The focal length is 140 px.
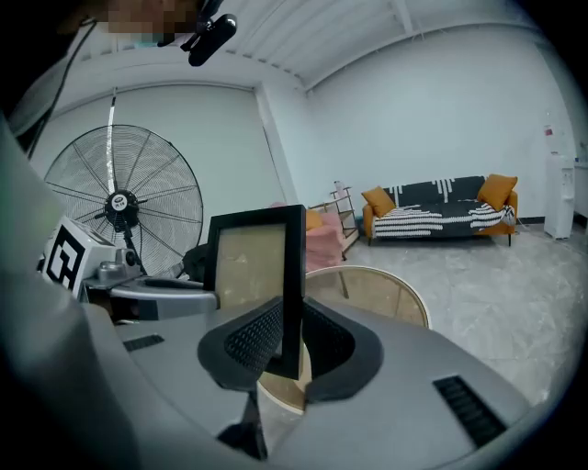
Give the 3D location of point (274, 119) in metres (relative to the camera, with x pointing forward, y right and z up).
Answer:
(1.416, -0.256, 1.373)

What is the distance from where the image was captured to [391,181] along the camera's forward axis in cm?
165.7

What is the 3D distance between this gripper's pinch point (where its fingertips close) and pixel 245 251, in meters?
0.06

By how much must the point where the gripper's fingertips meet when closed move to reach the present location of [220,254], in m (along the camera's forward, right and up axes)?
(0.028, -0.071, 0.029)

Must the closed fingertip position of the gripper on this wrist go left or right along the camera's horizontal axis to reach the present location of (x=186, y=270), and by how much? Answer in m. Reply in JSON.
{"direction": "left", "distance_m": 0.874}

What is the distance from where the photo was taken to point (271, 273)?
0.12 m

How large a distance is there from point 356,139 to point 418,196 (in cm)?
119.6

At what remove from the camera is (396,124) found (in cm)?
130.4

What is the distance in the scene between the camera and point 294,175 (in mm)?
1597

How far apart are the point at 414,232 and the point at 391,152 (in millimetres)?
1150

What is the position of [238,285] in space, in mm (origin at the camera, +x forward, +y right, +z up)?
(127, -56, -54)

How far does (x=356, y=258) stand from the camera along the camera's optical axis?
4.860 ft

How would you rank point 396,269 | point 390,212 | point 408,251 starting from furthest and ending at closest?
point 390,212
point 408,251
point 396,269

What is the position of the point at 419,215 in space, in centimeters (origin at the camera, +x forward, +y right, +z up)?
(110.9, 124.5, 16.5)

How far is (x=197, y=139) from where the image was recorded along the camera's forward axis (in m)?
1.05

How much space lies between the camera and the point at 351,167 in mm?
1981

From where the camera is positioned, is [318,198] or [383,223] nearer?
[383,223]

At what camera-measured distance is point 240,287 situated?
0.414 feet

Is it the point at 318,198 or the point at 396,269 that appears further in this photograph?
the point at 318,198

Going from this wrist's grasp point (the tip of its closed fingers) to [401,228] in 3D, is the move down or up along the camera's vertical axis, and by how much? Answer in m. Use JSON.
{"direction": "up", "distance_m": 0.090}

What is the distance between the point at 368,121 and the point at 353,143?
1.322 ft

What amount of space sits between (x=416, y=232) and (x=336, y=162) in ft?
5.30

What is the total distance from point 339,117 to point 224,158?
1853 millimetres

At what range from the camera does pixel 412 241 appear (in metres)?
1.35

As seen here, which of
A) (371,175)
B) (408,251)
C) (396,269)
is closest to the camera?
(396,269)

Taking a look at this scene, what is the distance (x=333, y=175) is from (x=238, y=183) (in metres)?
1.56

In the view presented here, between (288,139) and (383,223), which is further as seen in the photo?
(288,139)
